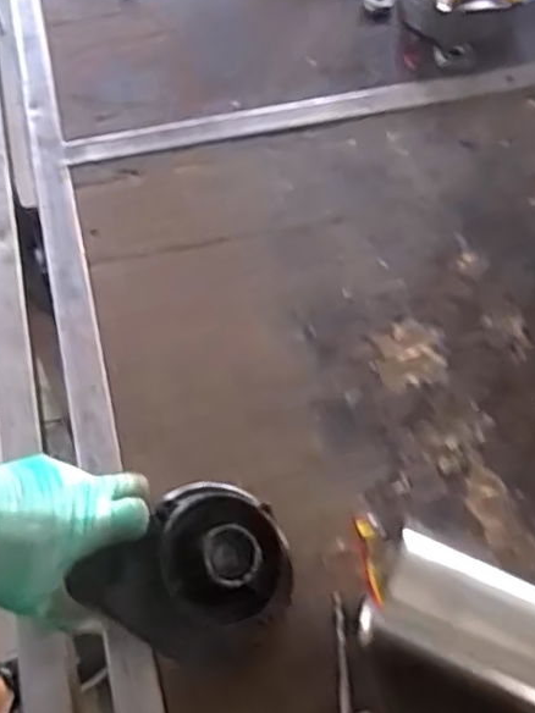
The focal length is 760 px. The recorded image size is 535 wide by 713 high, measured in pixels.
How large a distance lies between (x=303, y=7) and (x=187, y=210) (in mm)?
336

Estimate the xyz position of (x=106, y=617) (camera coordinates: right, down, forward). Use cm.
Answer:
(-10.7, 17.2, 49.7)

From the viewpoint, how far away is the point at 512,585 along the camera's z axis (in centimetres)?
51.4

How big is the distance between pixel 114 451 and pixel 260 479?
0.124 metres

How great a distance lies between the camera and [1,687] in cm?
111.2

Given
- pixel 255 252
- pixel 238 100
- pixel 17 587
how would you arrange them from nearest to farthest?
1. pixel 17 587
2. pixel 255 252
3. pixel 238 100

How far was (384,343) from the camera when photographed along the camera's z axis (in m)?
0.687

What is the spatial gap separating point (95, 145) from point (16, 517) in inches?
17.65

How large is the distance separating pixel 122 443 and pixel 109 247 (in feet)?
0.656

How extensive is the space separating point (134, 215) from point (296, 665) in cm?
42.9

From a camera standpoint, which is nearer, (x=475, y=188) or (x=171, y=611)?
(x=171, y=611)

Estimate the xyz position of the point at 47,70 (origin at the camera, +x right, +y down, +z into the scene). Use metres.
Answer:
(-0.250, -0.325, 0.824)

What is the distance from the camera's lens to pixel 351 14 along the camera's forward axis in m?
0.891

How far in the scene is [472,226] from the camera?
2.462ft

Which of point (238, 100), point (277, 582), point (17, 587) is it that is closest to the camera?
point (17, 587)

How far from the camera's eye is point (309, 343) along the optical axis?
2.248 feet

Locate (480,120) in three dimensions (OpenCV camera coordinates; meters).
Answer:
(0.223, -0.250, 0.820)

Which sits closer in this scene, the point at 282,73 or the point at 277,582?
the point at 277,582

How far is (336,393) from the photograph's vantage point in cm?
66.2

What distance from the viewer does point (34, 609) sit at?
0.484 m

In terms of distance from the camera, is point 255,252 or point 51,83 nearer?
point 255,252

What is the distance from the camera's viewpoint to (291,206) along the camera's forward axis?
0.752 metres

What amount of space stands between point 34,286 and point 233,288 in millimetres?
271
